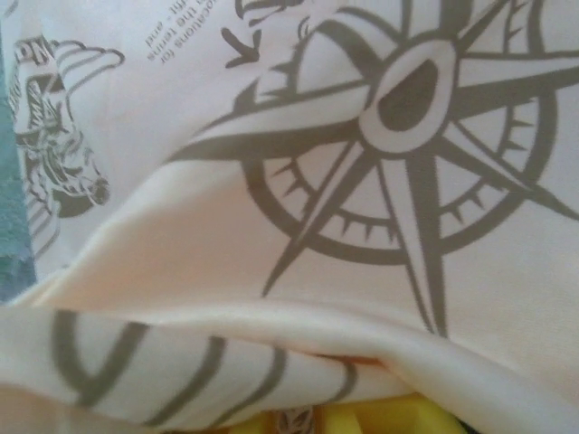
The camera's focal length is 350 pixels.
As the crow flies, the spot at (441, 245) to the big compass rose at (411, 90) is 0.038 m.
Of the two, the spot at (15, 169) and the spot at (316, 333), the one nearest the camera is the spot at (316, 333).
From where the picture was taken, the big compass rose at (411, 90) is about 0.086 m away.
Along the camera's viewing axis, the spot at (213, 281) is 0.083 m out.
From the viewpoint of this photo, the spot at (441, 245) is 0.080 m away.
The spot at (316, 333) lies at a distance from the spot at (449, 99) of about 0.063 m.
